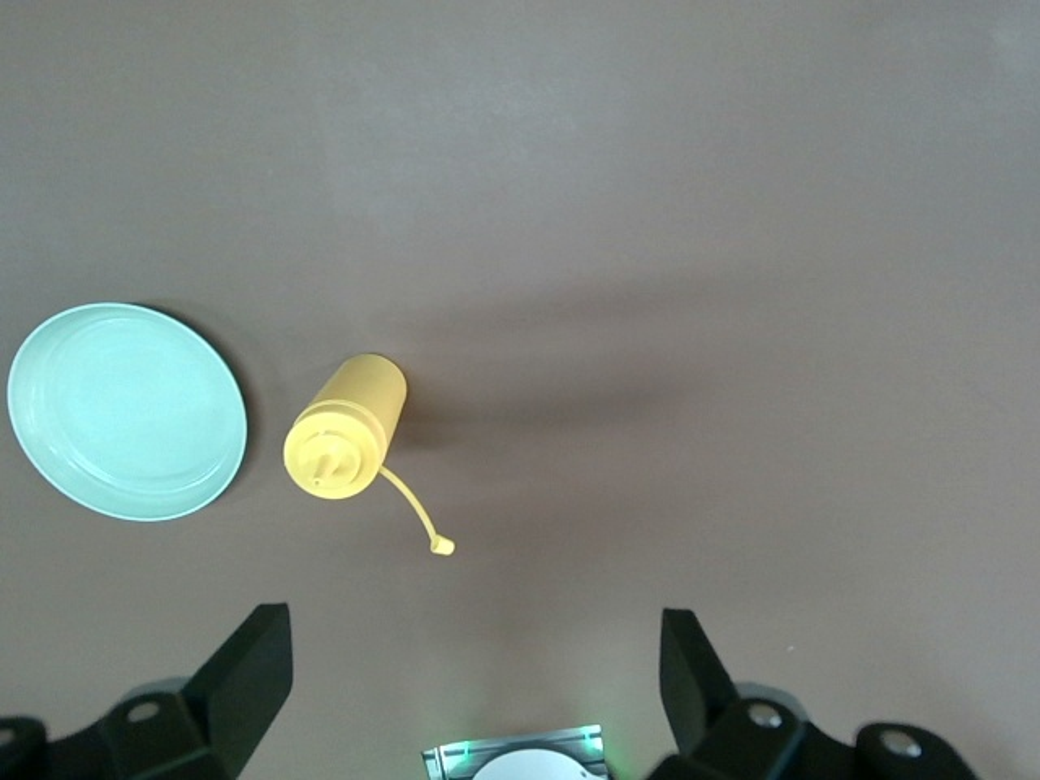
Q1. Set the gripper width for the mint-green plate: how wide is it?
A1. 200 millimeters

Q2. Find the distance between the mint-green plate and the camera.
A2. 556 millimeters

